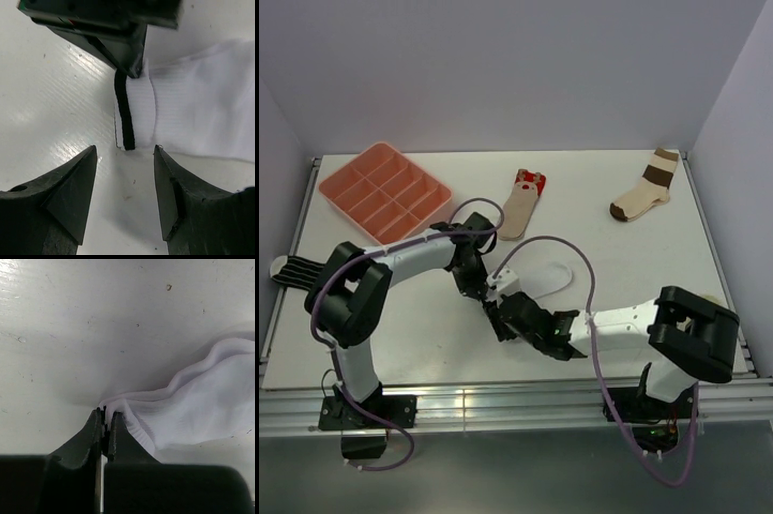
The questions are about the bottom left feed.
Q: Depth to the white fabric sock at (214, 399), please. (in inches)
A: Around 6.4 inches.
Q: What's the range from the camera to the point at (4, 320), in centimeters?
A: The camera is 10.3 centimeters from the point at (4, 320).
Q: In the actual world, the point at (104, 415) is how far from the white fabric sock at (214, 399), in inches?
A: I get 3.0 inches.
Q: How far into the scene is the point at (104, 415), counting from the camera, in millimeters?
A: Approximately 141 millimeters.
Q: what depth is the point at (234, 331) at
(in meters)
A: Maybe 0.133 meters.
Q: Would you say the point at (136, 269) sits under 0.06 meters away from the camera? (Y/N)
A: N
